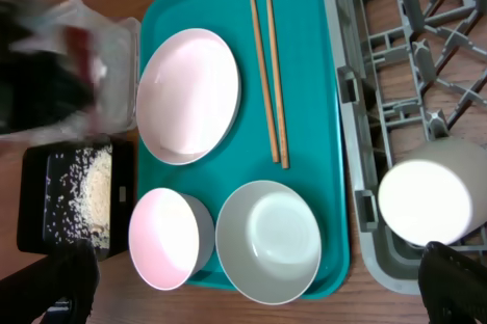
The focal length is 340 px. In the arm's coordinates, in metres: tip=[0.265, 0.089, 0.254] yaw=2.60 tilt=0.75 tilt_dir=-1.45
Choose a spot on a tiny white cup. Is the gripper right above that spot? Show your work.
Tiny white cup: pixel (438, 199)
Spot straight below the gripper: (377, 213)
Gap right in the image ≈ 0.041 m
Gap up in the image ≈ 0.012 m
Image right, in the arm's axes = (cos(yaw), sin(yaw)) = (cos(2.60), sin(2.60)) = (-0.857, 0.516)
Image up, in the arm's axes = (-sin(yaw), cos(yaw)) = (-0.516, -0.857)
Move = gap right × image right + gap up × image up = 0.041 × (-0.857, 0.516) + 0.012 × (-0.516, -0.857) = (-0.041, 0.011) m
Goal = tip + move = (0.265, 0.089) + (-0.041, 0.011) = (0.224, 0.100) m
Distance to move = √((-0.041)² + 0.011²) = 0.042 m
Lined up (within 0.02 m)? 0.042 ≥ 0.02, so no
